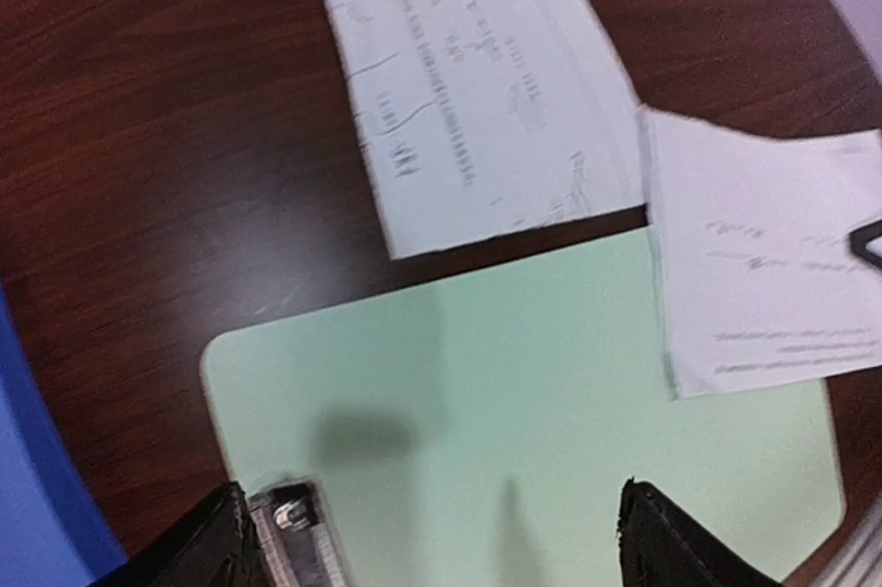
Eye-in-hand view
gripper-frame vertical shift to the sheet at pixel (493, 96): Up: 5.7 centimetres.
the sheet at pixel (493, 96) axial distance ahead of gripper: 17.6 centimetres.
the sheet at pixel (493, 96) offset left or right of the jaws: Right: 2.6 centimetres.
